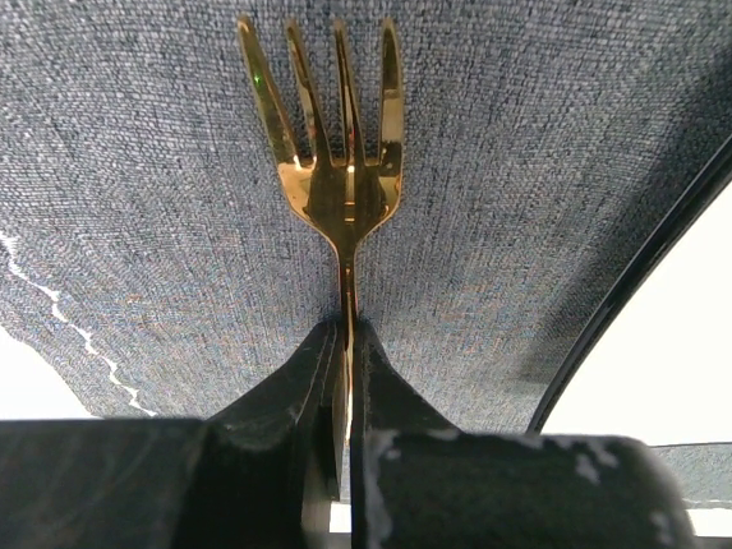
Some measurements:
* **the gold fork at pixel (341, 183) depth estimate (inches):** 3.8
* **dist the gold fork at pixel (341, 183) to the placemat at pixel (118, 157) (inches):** 1.7
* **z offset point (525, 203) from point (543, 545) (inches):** 2.9
